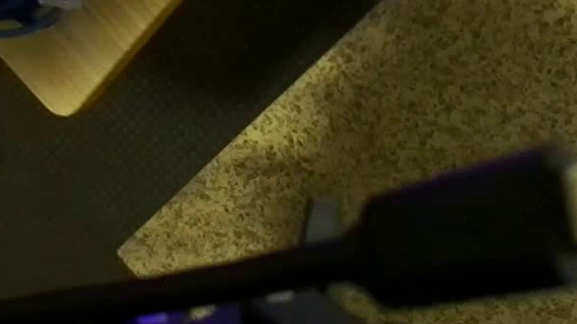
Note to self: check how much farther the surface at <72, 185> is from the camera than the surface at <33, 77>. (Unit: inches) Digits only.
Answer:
51.3
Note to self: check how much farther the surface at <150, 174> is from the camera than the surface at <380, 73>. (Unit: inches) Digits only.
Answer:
50.9
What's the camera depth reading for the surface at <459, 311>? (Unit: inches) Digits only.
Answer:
18.4
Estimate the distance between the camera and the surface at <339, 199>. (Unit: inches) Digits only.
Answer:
18.9
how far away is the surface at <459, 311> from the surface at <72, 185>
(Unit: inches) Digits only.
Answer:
59.7
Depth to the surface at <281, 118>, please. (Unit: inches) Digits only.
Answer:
18.9
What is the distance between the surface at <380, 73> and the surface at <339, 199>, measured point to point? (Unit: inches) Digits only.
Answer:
3.6
